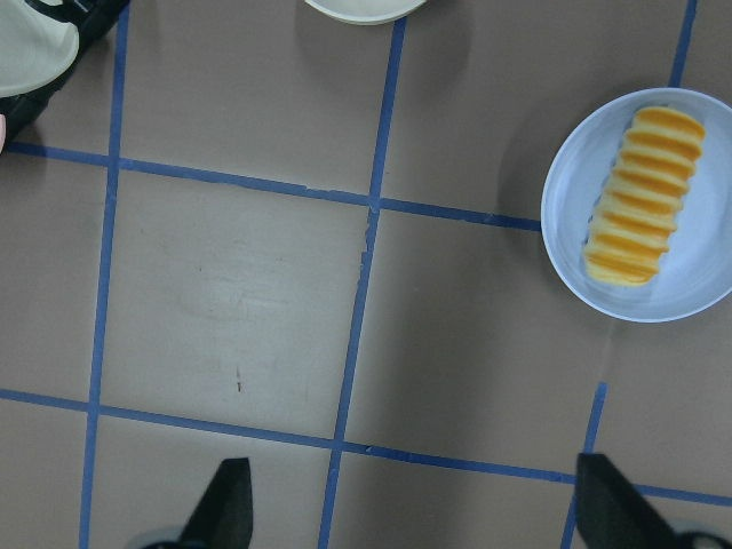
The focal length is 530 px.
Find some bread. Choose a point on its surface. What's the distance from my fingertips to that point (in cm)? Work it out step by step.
Where the fingertips would meet: pixel (410, 466), depth ≈ 16.0 cm
Bread: pixel (631, 225), depth ≈ 43.7 cm
Forward = object depth − fingertip depth = 43.7 − 16.0 = 27.7 cm
Right of the fingertips ≈ 20.4 cm
Down from the fingertips ≈ -9.8 cm
Straight-line distance = √(forward² + right² + down²) = √(27.7² + 20.4² + (-9.8)²) = 35.8 cm
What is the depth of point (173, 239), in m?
0.493
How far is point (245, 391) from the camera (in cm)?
51.4
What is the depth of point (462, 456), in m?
0.519
